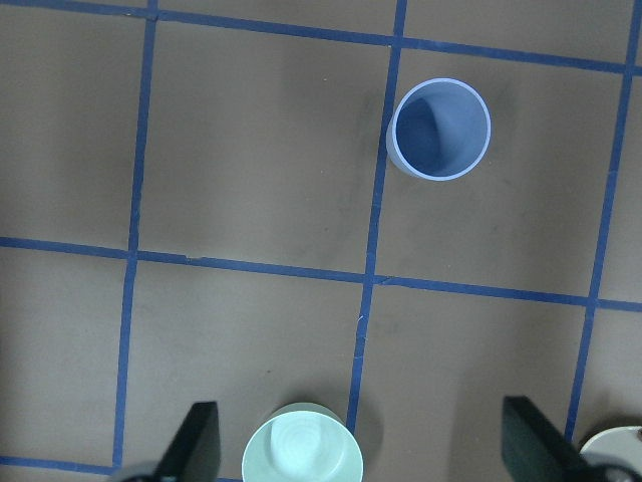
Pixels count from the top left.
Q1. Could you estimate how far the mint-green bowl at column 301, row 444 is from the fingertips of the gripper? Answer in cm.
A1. 38.1

